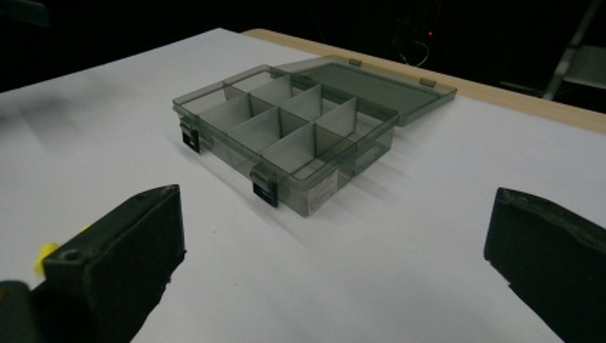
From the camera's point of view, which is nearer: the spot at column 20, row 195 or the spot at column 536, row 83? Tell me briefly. That would be the spot at column 20, row 195.
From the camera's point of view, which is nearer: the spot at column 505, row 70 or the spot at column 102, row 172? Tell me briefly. That would be the spot at column 102, row 172.
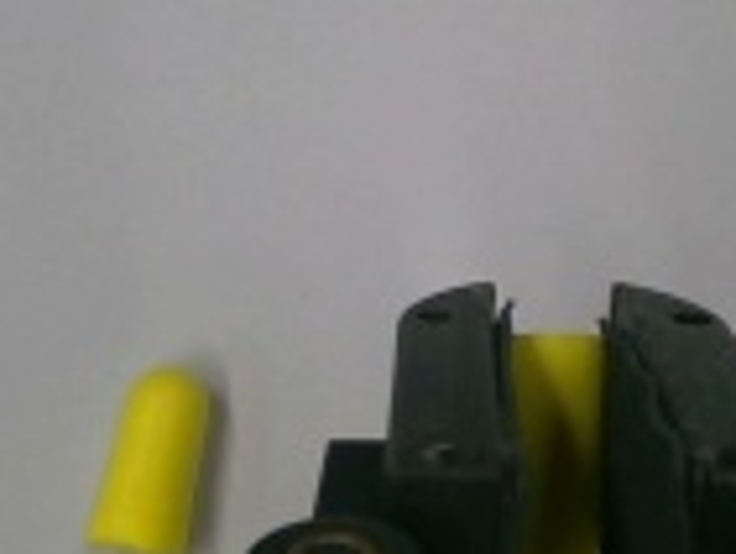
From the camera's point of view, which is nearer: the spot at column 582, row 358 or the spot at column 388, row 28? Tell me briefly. That would be the spot at column 582, row 358.
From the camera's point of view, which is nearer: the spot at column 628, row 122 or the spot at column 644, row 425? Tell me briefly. That would be the spot at column 644, row 425.
